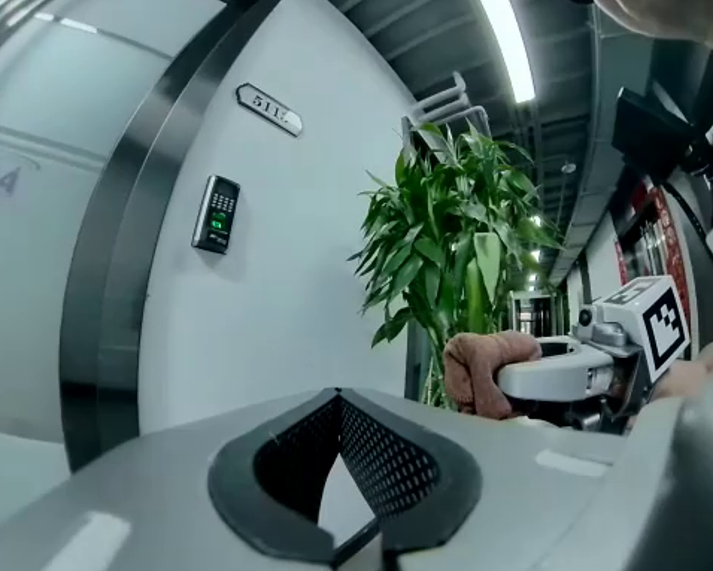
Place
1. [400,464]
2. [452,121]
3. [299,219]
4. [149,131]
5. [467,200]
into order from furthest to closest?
[452,121] > [299,219] > [467,200] > [149,131] > [400,464]

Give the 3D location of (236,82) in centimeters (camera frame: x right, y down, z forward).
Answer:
(-36.8, -64.7, 50.5)

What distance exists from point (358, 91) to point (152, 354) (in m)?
1.496

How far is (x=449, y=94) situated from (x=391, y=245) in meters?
1.894

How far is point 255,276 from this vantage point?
55.3 cm

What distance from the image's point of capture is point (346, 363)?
788mm

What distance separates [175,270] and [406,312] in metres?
0.699

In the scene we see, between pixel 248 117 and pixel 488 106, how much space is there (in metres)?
2.621

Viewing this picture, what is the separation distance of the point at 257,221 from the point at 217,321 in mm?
285

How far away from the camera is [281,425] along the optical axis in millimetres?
71

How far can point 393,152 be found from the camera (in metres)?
1.242

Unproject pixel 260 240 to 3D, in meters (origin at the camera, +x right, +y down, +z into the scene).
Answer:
(-0.259, -0.122, 0.569)

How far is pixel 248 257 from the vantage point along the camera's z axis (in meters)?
0.541

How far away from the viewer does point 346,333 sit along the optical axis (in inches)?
31.56

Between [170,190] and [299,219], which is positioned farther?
[299,219]

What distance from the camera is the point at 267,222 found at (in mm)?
590

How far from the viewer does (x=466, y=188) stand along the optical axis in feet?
1.969

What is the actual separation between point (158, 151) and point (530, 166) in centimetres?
374.0

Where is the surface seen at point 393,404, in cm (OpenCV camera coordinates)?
(1.6, 5.2, 9.2)

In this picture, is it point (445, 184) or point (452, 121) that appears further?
point (452, 121)

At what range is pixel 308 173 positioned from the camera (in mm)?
716

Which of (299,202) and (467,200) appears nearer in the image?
(467,200)

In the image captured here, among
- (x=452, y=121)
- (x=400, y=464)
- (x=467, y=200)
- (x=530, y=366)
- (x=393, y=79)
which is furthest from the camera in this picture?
(x=452, y=121)
